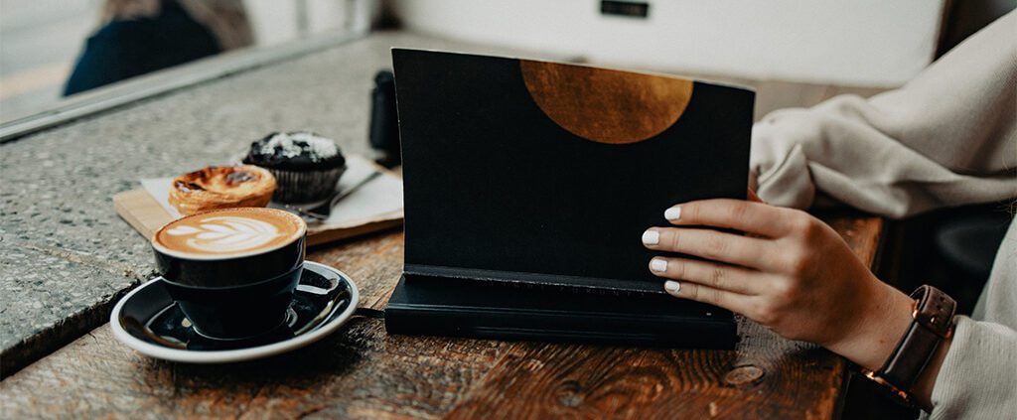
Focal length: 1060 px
What's the length of the vector from the black coffee cup @ [228, 270] to the wristwatch @ [917, 343]?
Options: 270.7 centimetres | 144.9 centimetres | 77.6 centimetres | 41.5 centimetres
41.5 centimetres
ok so the chocolate muffin and the wristwatch, which one is further away from the camera in this shot
Options: the chocolate muffin | the wristwatch
the chocolate muffin
What depth does the camera see the spot at pixel [770, 311] at?
Options: 39.2 centimetres | 62.8 centimetres
62.8 centimetres
Need depth of the pastry tart from the camera.
Options: 76.1 centimetres | 158.3 centimetres | 36.6 centimetres
76.1 centimetres
Estimate the camera's range to the spot at pixel [673, 342].
Options: 107.5 centimetres | 65.1 centimetres
65.1 centimetres
Distance of the black coffee cup from camera < 30 centimetres?
Options: No | Yes
No
